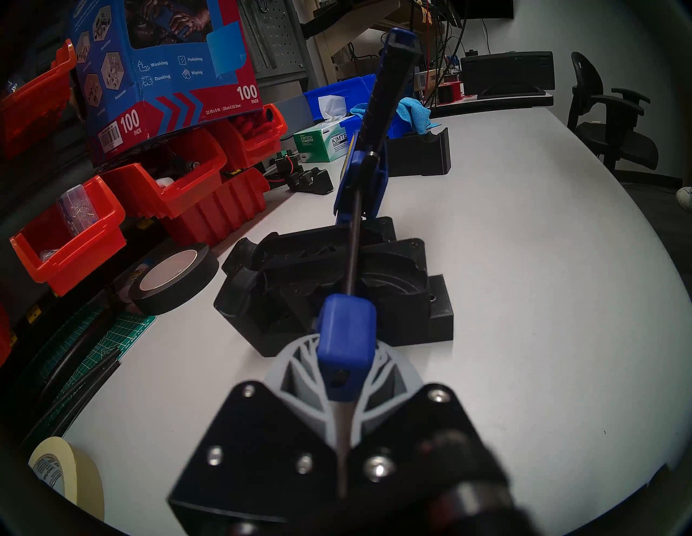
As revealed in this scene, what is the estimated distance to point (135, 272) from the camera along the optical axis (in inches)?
13.24

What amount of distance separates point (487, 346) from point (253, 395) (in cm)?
13.0

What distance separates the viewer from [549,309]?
15.0 centimetres

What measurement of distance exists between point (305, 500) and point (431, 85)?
112.1 cm

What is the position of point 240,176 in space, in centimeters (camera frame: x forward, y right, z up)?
(38.8, -16.1, 14.0)

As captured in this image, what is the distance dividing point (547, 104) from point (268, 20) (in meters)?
0.86

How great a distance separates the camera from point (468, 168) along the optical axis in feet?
1.19

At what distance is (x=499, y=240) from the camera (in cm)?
21.6

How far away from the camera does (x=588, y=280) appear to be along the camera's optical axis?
0.16 m

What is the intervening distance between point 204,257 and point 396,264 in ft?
0.80

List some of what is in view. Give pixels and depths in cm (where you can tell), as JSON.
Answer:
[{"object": "black tape roll", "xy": [172, 276], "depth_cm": 28.0}, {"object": "tissue box", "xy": [323, 144], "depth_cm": 58.1}, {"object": "clamp", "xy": [365, 175]}]

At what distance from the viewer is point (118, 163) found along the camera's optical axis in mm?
279

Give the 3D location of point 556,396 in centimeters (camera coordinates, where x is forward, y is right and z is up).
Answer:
(11.0, 10.3, -6.3)

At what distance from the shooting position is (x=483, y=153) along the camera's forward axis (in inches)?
15.69

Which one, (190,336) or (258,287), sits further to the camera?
(190,336)

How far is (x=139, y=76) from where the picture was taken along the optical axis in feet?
0.63

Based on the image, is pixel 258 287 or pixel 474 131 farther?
pixel 474 131

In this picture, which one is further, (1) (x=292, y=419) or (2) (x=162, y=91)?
(2) (x=162, y=91)
